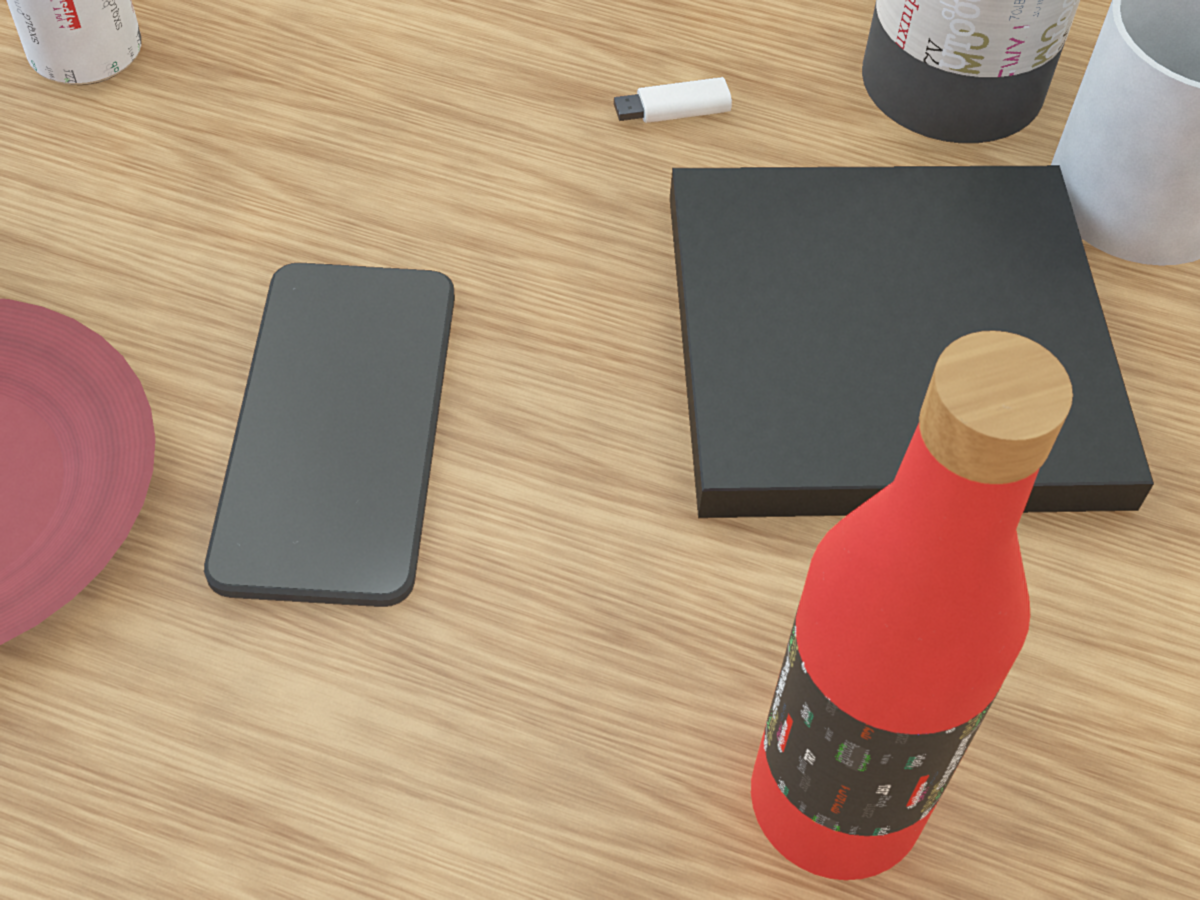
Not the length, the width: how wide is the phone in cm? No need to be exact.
8 cm
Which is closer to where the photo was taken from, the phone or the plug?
The phone
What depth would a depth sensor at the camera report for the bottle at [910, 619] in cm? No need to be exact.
38 cm
